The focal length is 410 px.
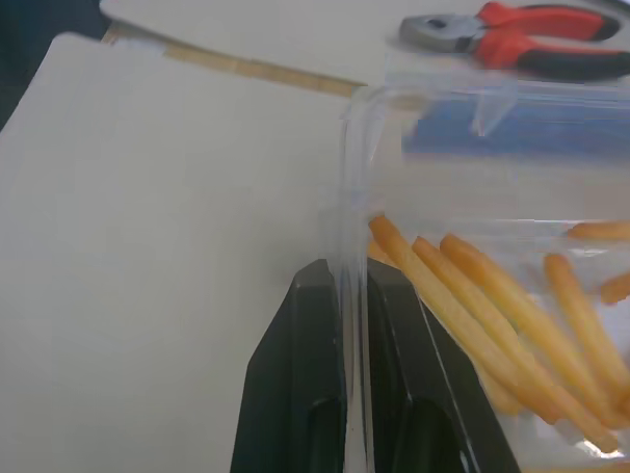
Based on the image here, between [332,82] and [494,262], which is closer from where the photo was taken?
[494,262]

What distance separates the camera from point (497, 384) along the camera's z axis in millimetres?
130

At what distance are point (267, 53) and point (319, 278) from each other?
0.684 ft

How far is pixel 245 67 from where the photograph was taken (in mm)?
243

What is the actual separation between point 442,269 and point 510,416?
5.2cm

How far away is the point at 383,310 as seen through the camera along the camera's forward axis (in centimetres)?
7.2

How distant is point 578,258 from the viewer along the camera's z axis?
0.512 feet

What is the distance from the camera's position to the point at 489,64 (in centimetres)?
25.0

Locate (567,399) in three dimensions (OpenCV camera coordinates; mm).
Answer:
(81, 52, 129)

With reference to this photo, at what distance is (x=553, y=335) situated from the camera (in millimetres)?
134

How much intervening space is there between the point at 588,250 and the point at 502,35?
0.159 metres

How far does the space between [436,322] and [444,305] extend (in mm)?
71

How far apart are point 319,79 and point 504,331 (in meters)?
0.174

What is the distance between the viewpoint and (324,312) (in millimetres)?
69

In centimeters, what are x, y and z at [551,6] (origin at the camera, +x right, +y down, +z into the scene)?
(15.3, -14.9, 26.1)

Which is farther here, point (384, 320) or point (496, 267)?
point (496, 267)

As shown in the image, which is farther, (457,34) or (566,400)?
(457,34)

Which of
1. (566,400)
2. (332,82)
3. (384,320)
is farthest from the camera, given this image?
(332,82)

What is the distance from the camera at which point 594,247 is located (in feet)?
0.515

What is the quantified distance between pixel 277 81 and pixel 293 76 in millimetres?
10

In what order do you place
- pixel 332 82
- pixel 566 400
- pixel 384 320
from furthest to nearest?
pixel 332 82 > pixel 566 400 > pixel 384 320

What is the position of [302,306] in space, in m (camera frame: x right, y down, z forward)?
(-0.002, 0.012, 0.071)

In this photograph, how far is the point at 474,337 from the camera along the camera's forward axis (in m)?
0.133
